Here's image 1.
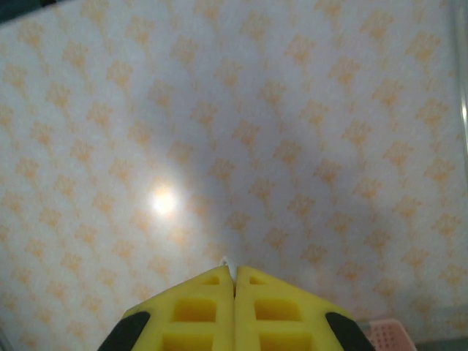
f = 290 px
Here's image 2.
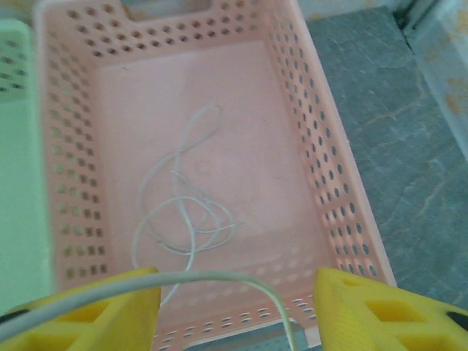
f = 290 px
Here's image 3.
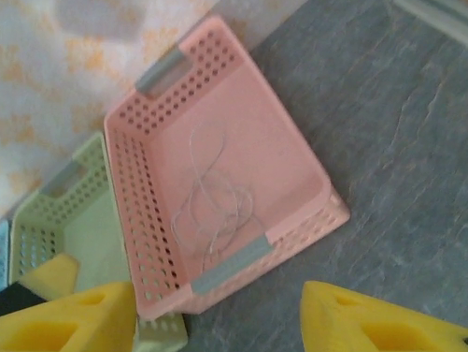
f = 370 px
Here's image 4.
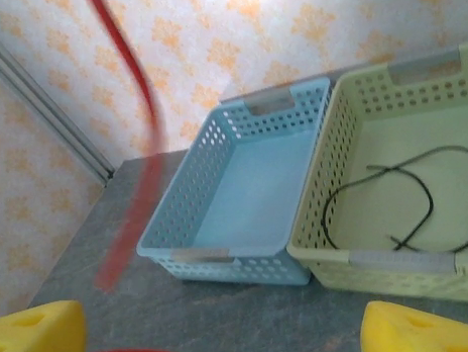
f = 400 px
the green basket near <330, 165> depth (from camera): 47.6 centimeters.
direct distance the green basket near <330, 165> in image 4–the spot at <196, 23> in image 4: 28.7 centimeters.
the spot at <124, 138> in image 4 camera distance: 82.6 centimeters.
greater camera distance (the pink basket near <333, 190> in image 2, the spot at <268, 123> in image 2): The spot at <268, 123> in image 2.
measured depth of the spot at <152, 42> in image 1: 56.1 centimeters.
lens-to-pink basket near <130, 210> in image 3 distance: 41.5 centimeters.
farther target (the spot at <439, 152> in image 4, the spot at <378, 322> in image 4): The spot at <439, 152> in image 4.
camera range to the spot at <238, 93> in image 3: 47.8 centimeters.
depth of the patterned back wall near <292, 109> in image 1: 57.2 centimeters.
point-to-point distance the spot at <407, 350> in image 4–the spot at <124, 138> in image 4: 80.5 centimeters.
